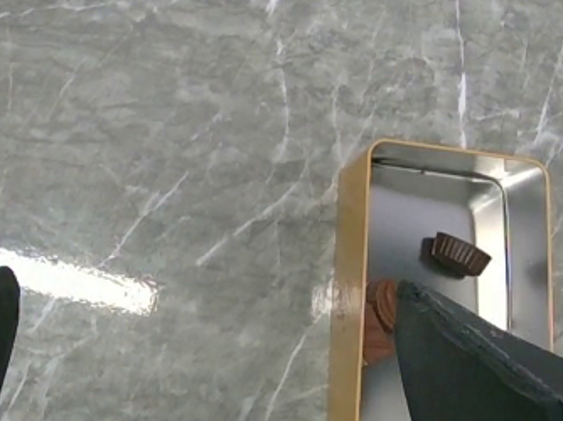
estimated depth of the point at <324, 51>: 446 millimeters
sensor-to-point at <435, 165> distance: 431 millimeters
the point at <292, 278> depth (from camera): 408 millimeters
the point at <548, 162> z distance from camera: 468 millimeters
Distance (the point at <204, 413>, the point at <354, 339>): 97 millimeters
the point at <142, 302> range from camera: 384 millimeters
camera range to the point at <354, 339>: 376 millimeters
